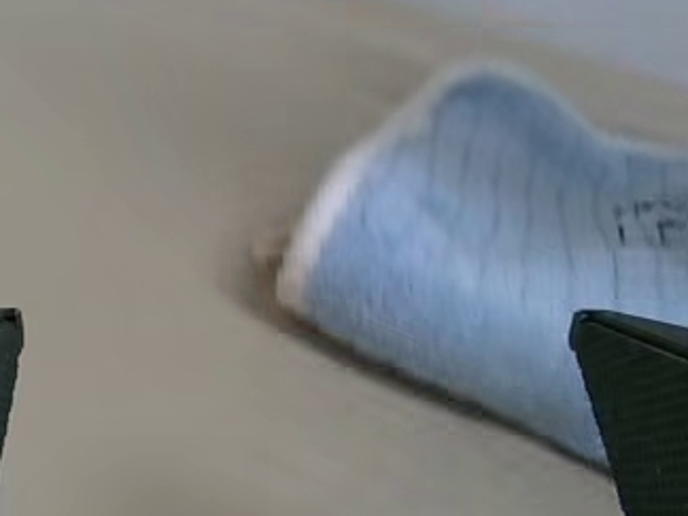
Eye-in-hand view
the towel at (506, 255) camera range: 24 cm.
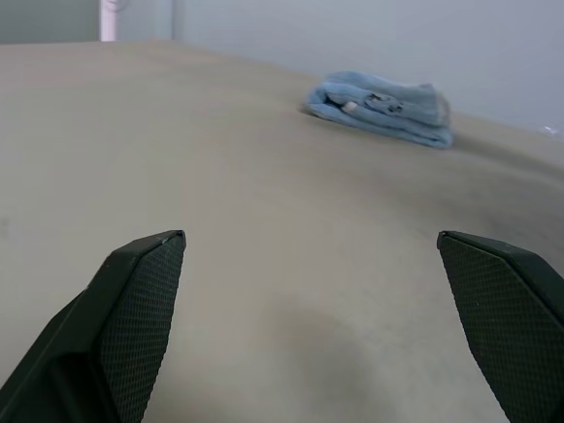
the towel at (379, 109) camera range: 47 cm.
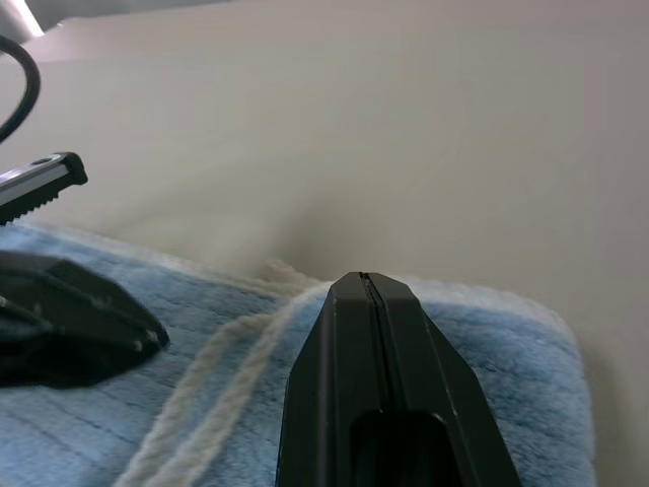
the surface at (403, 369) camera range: 6 cm.
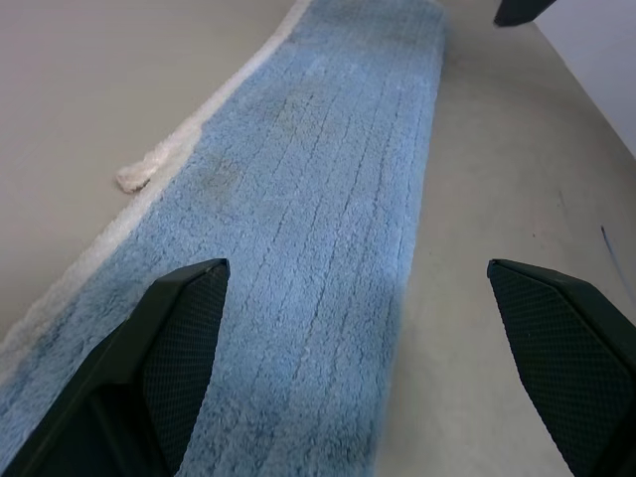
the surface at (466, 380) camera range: 12 cm.
